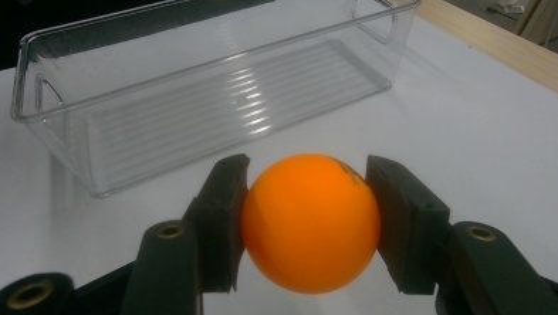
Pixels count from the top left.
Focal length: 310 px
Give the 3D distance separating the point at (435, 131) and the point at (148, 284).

About 23.5cm apart.

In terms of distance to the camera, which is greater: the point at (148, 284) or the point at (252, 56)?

The point at (252, 56), it's more distant.

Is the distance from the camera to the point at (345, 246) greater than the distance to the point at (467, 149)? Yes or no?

no

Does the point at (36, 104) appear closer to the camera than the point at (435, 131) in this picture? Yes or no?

yes

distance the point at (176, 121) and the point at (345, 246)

Straight line: 21.0cm.

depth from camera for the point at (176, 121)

Its depth is about 25.3cm.

